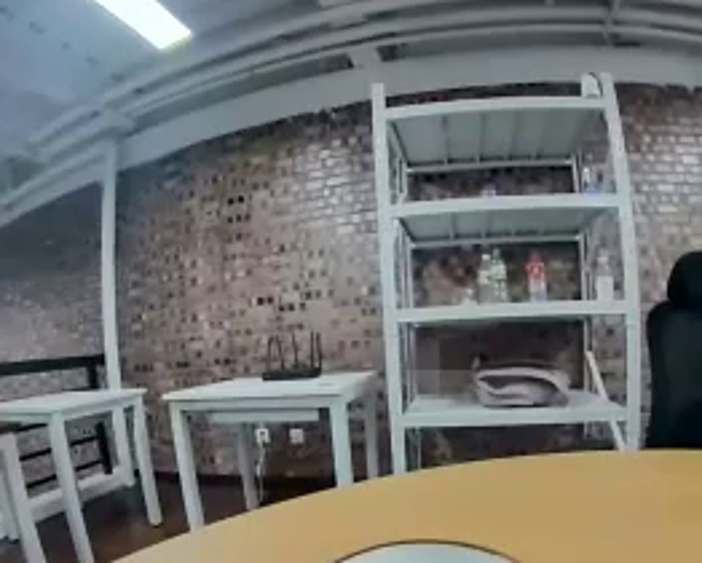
Answer this for the image: pixel (119, 113) closer to the camera than pixel (539, 95)?
Answer:
No
Where along the depth axis is pixel (671, 202), counting from the camera? Answer in feet. Number only.
Answer:
6.0
Of pixel (606, 529) and pixel (325, 475), which is a longer way from the camera?
Answer:
pixel (325, 475)
Now find how far pixel (247, 170) is from pixel (325, 475). Answer in feet. Number only.
Answer:
6.2
I'd like the distance from the camera to pixel (247, 170). Answer in feet. Number only.
Answer:
8.5
